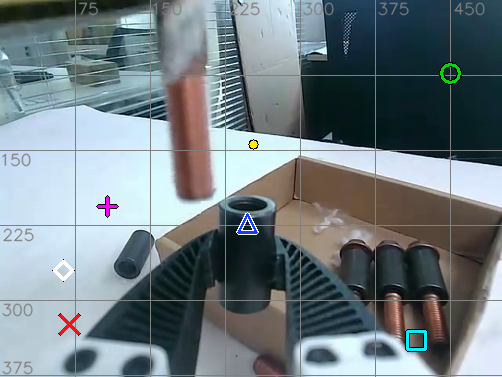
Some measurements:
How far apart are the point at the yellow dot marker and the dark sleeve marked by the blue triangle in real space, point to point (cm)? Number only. 38.5
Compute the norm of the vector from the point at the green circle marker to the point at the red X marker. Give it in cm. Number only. 64.7
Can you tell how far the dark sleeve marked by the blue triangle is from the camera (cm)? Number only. 11.9
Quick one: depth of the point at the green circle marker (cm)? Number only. 60.1
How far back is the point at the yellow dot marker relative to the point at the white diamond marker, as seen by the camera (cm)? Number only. 24.6
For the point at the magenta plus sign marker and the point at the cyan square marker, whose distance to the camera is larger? point at the magenta plus sign marker
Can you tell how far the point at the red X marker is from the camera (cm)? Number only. 20.6
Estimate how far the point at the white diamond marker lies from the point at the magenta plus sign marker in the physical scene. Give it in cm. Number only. 9.7
